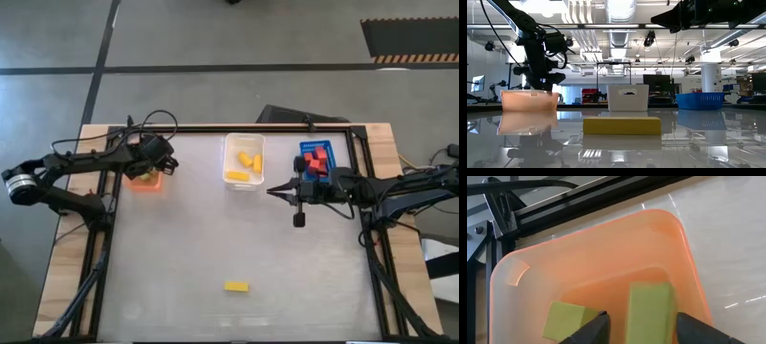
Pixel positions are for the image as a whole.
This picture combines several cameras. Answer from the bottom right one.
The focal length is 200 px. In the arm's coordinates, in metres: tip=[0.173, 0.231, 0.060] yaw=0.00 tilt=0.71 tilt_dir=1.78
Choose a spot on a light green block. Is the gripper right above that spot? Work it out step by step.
Light green block: at (648, 329)
Where the gripper would land: (645, 323)
Offset right in the picture ≈ 0.002 m
Offset up in the picture ≈ -0.004 m
Picture right, in the arm's axes = (cos(yaw), sin(yaw)) = (cos(0.00), sin(0.00)) = (1.000, 0.000)
Picture up, in the arm's axes = (-sin(yaw), cos(yaw)) = (0.000, 1.000)
Move = offset right × picture right + offset up × picture up = 0.002 × (1.000, 0.000) + (-0.004) × (0.000, 1.000) = (0.002, -0.004) m
New position = tip + move = (0.173, 0.231) + (0.002, -0.004) = (0.175, 0.227) m
Distance to move = √(0.002² + (-0.004)²) = 0.004 m
Lined up (within 0.02 m)? 0.004 < 0.02, so yes
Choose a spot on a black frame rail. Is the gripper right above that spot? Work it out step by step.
Black frame rail: at (467, 248)
Where the gripper would land: (645, 323)
Offset right in the picture ≈ -0.194 m
Offset up in the picture ≈ 0.092 m
Picture right, in the arm's axes = (cos(yaw), sin(yaw)) = (cos(0.00), sin(0.00)) = (1.000, 0.000)
Picture up, in the arm's axes = (-sin(yaw), cos(yaw)) = (0.000, 1.000)
Move = offset right × picture right + offset up × picture up = -0.194 × (1.000, 0.000) + 0.092 × (0.000, 1.000) = (-0.194, 0.092) m
New position = tip + move = (0.173, 0.231) + (-0.194, 0.092) = (-0.021, 0.323) m
Distance to move = √((-0.194)² + 0.092²) = 0.215 m
Lined up (within 0.02 m)? 0.215 ≥ 0.02, so no
